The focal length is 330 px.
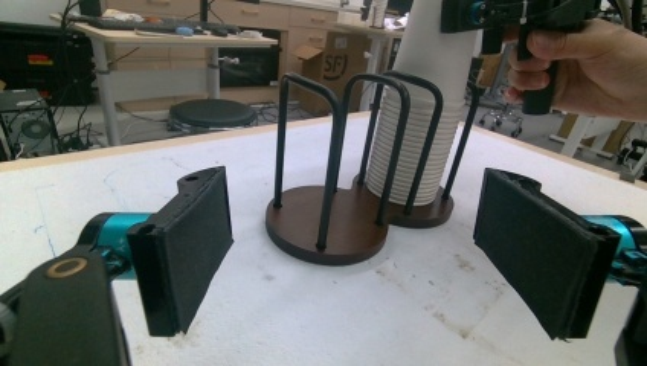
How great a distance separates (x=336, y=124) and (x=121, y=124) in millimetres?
2258

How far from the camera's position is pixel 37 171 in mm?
319

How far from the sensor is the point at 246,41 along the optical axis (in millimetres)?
1556

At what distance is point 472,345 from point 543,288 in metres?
0.157

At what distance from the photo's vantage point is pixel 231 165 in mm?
384

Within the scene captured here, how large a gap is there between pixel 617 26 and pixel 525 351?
9.83 inches

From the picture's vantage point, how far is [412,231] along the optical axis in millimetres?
309

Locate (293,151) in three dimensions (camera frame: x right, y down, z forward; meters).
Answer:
(-0.040, -0.042, 0.441)

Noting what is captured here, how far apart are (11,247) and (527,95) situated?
43.4cm

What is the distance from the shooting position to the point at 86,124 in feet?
6.779

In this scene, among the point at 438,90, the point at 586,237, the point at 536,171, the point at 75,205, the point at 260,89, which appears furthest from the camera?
the point at 260,89

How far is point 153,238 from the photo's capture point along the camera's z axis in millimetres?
64

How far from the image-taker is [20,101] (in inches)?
52.47

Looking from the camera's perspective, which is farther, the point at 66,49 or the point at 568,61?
the point at 66,49

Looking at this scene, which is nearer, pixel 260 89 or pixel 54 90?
pixel 54 90

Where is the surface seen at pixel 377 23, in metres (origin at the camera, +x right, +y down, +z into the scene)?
(0.389, -1.152, 2.382)

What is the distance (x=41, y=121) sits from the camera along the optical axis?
1322 mm
